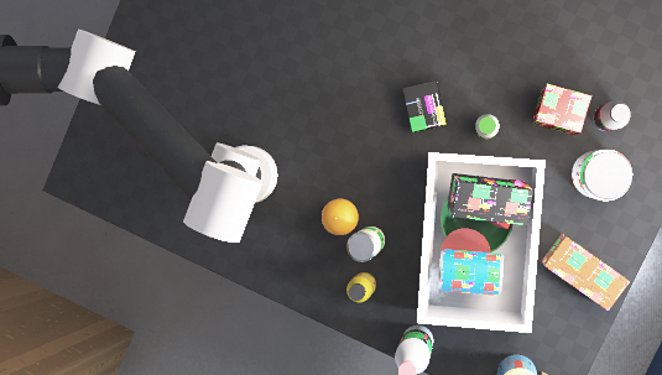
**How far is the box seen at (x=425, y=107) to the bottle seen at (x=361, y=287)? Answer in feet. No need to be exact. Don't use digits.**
one foot

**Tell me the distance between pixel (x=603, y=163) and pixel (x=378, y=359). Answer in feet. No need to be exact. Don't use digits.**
four feet

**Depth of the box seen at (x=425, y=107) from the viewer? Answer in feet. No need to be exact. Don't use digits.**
five feet

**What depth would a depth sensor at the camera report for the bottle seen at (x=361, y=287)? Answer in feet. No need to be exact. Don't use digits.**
five feet

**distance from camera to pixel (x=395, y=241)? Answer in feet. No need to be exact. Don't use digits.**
five feet

